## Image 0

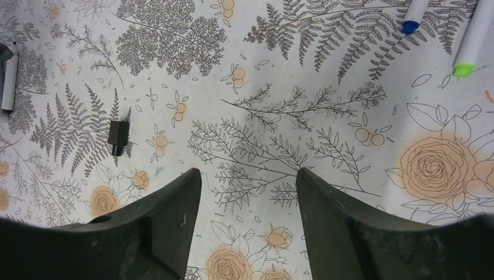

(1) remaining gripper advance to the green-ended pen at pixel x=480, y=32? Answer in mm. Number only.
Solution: 61
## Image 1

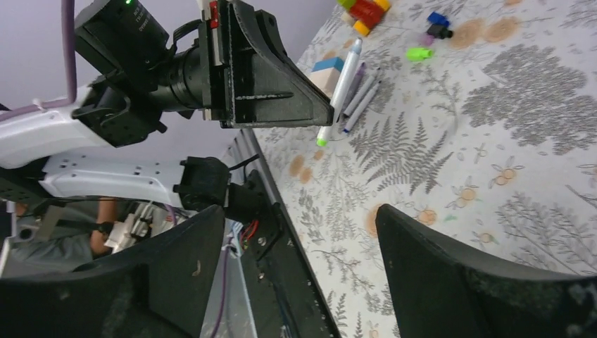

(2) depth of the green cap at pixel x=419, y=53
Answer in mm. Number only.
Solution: 381
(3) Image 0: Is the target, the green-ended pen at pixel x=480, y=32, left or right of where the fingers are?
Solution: right
